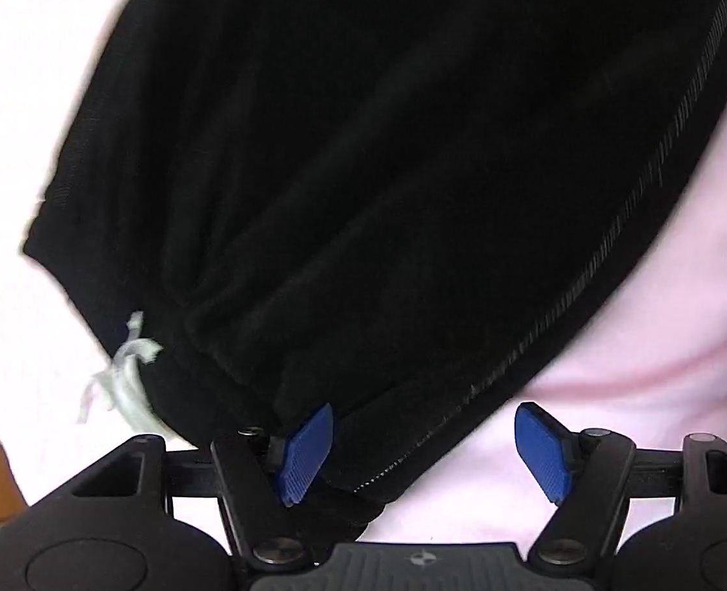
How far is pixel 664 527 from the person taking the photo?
0.06 metres

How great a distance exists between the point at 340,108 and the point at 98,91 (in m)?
0.20

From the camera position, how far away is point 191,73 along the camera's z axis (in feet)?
0.77

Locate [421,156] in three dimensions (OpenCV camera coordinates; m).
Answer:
(0.022, -0.055, 0.184)

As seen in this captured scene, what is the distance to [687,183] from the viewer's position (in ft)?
0.46

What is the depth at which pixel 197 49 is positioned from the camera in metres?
0.23

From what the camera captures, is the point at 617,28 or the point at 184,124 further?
the point at 184,124

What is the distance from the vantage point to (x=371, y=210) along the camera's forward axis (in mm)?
197

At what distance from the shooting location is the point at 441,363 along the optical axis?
0.19 m

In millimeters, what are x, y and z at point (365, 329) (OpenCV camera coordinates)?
(1, 14, 204)

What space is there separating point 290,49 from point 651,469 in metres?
0.21

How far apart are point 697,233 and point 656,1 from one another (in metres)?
0.09

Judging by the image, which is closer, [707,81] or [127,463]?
[127,463]

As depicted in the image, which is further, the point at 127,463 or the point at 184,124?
the point at 184,124

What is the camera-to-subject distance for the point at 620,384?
6.49 inches

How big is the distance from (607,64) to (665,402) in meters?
0.13

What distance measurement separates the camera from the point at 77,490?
72mm
